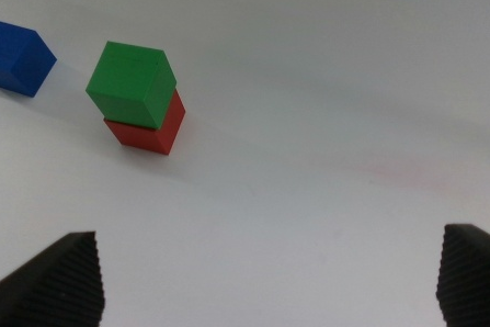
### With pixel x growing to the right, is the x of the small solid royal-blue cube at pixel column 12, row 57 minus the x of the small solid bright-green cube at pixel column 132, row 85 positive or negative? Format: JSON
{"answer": "negative"}

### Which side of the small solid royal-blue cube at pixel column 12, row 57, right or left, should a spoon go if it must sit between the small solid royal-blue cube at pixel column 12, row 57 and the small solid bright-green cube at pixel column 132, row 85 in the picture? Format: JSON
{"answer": "right"}

